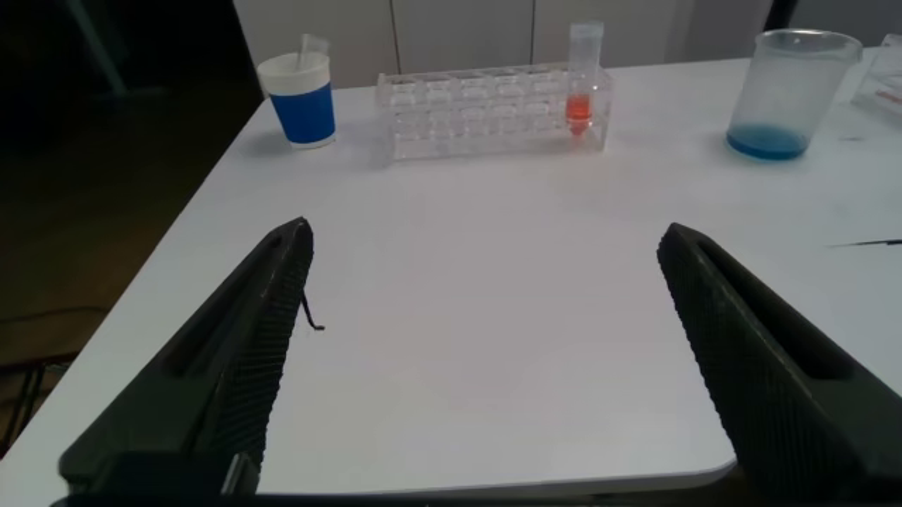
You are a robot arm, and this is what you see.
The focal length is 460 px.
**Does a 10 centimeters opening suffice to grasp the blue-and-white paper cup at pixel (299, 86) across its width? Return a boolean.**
True

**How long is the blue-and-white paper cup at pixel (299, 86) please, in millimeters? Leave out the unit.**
110

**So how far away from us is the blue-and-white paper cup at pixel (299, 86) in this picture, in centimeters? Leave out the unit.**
48.3

